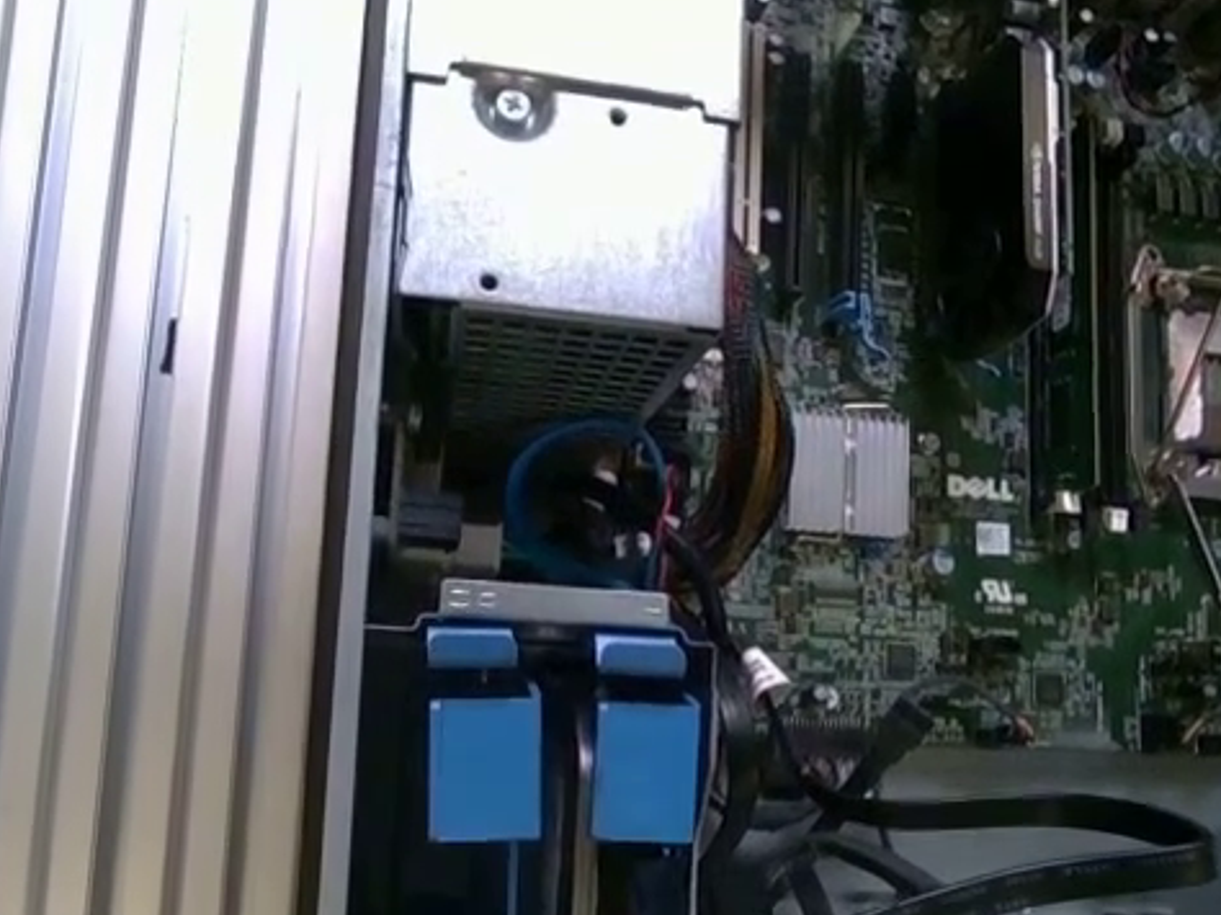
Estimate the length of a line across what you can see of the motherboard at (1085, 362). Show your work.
Physical size: about 26.9 cm
Edge pixels: (1070, 743), (1100, 24)
Apparent size = sqrt((1100 - 1070)^2 + (743 - 24)^2) = 720 px
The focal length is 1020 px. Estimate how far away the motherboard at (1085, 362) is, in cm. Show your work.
Depth = focal length * physical size / apparent size = 1020 * 26.9 / 720 = 38.1 cm
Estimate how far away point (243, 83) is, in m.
0.350
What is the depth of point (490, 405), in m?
0.247
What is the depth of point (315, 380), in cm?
34.5
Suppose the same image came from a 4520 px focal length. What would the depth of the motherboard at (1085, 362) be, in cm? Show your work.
Depth = focal length * physical size / apparent size = 4520 * 26.9 / 720 = 168.9 cm
